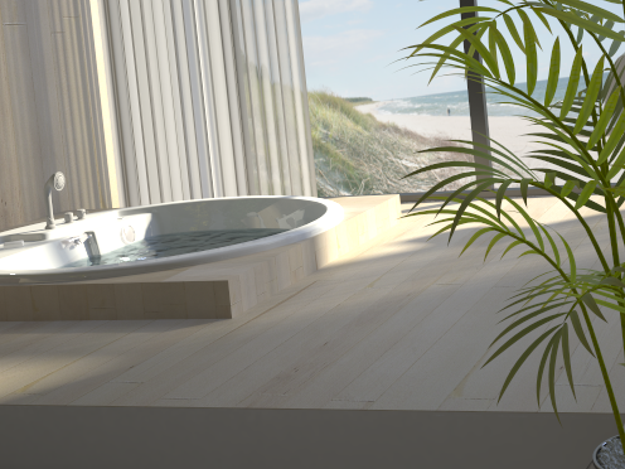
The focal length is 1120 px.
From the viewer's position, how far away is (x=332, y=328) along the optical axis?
3.43 m

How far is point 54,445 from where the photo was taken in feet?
9.97

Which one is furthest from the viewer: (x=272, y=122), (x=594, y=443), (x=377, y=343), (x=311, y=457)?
(x=272, y=122)

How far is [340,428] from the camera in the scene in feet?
8.85

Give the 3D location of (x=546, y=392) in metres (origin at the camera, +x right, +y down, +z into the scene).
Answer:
(0.54, 0.37, 2.61)

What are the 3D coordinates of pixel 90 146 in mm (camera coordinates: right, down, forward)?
(-1178, -474, 6107)

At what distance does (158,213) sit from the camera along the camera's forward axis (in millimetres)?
5481

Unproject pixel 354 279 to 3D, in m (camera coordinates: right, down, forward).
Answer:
(0.15, 0.16, 4.07)

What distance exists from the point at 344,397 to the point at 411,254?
1.68 metres

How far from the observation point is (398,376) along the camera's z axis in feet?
9.46

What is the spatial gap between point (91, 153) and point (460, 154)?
10.1 metres

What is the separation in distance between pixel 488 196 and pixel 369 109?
10.1 m

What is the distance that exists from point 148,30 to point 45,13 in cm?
54

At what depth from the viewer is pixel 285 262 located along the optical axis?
160 inches

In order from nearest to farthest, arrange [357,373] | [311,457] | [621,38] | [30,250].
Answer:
1. [621,38]
2. [311,457]
3. [357,373]
4. [30,250]

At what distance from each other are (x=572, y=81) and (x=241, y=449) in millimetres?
1620

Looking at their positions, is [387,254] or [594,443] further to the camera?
[387,254]

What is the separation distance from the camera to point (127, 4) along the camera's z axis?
608 centimetres

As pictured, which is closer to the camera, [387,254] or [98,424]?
[98,424]

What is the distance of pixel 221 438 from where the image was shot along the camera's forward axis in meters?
2.84

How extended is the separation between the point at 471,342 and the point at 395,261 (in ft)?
3.99

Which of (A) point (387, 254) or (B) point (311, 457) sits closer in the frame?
(B) point (311, 457)

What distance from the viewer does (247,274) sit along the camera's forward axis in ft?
12.5
